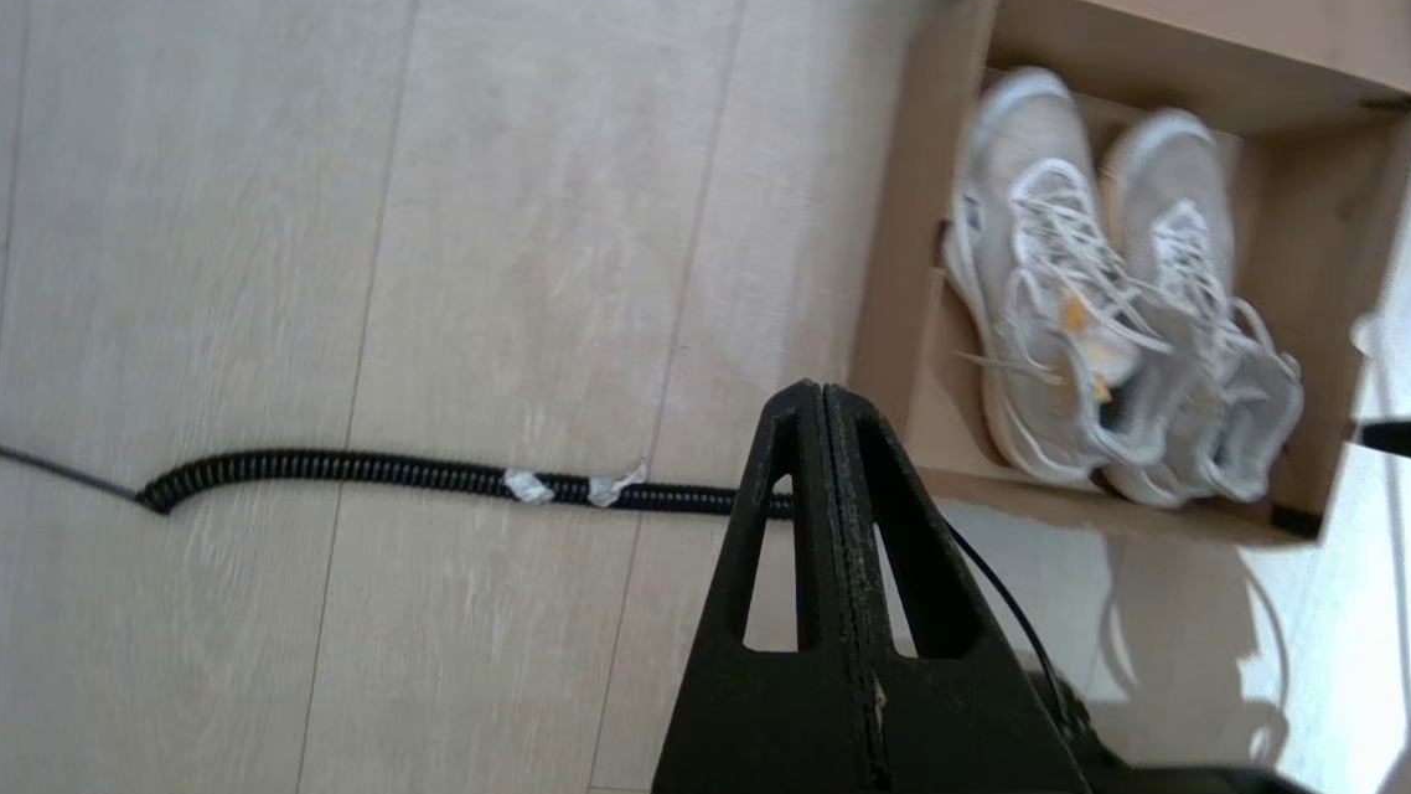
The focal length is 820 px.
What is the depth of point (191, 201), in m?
0.525
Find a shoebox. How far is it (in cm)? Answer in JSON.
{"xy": [1309, 67], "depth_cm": 52.5}
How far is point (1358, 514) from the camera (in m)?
0.727
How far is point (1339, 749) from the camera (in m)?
0.760
